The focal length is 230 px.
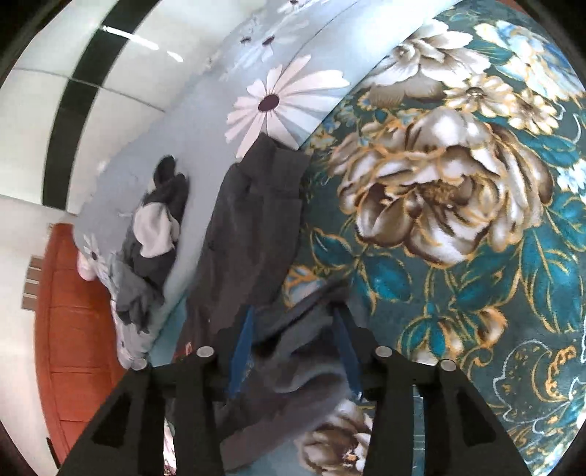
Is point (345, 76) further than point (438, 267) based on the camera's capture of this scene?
Yes

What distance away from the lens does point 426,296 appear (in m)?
0.172

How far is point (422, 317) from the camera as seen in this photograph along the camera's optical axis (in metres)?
0.170

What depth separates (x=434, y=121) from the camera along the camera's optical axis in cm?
18.1

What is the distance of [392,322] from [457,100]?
25.5 centimetres

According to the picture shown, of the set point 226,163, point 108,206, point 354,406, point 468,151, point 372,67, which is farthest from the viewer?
point 108,206

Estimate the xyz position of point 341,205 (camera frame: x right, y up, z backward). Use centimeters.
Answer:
(5.3, 4.9, -24.3)

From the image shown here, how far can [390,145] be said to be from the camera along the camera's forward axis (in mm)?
213

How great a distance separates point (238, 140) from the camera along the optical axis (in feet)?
1.029

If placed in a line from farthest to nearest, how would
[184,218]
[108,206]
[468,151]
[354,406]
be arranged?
[108,206] > [184,218] > [354,406] > [468,151]

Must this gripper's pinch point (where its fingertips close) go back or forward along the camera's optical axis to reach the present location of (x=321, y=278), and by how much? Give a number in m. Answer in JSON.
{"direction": "forward", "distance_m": 0.117}

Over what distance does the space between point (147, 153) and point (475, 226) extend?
3.794ft

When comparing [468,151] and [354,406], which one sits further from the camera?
[354,406]

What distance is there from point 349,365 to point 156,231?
418 millimetres

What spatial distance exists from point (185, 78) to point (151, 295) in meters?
1.347

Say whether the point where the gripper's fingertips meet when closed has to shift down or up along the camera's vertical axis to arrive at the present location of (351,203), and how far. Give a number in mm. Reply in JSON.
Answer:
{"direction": "up", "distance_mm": 86}

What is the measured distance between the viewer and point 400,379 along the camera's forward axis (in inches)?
2.36

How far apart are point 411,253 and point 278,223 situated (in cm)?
15.4

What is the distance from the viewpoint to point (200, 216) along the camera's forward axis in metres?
0.353

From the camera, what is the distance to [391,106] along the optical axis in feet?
0.704

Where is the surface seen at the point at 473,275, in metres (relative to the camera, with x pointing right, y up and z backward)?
(0.152, -0.022, -0.146)

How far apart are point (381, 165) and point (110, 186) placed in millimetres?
1137

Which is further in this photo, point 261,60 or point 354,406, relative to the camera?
point 261,60

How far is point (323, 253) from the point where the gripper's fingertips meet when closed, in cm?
12.8

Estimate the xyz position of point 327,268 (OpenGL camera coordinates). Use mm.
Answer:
(37, -20, -243)

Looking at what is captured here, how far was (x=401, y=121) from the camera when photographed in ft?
0.674

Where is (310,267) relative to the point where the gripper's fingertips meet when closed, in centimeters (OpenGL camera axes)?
(1.9, 1.6, -12.7)
